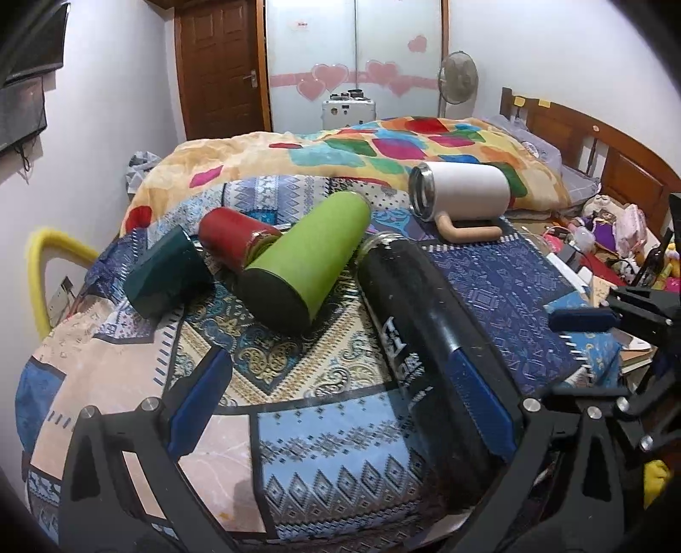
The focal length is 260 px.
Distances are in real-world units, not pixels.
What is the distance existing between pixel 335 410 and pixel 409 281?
9.6 centimetres

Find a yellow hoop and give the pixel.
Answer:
[46,264]

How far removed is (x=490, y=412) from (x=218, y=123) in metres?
2.810

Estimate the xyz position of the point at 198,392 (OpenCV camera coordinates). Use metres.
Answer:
(-0.049, 0.041, 0.074)

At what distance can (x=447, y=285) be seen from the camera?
15.8cm

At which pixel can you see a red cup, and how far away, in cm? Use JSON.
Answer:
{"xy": [234, 238], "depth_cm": 23.0}

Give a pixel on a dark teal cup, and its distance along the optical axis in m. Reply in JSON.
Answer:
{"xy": [168, 272], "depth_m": 0.200}

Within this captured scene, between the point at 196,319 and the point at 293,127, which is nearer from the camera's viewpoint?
the point at 196,319

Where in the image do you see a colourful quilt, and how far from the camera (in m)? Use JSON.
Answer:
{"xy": [383, 149], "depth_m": 0.708}

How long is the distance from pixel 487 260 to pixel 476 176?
0.370 feet

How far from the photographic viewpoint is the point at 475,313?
0.208 meters

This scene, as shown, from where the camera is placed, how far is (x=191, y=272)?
0.213 m

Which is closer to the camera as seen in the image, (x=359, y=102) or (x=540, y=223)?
(x=540, y=223)

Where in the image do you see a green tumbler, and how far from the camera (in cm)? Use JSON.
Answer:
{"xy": [310, 259], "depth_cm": 19.1}

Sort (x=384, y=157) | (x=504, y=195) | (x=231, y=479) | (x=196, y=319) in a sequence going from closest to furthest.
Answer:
(x=231, y=479), (x=196, y=319), (x=504, y=195), (x=384, y=157)

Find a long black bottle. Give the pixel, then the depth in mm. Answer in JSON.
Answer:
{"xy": [421, 335], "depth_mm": 136}

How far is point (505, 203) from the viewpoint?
30.4 cm

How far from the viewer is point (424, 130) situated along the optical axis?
91.4cm

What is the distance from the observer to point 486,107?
1.366 meters

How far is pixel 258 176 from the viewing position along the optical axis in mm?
498

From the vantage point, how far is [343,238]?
0.231 meters

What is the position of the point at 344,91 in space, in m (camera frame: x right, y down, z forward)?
(0.028, -1.410, 1.667)

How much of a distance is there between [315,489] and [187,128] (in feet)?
9.508
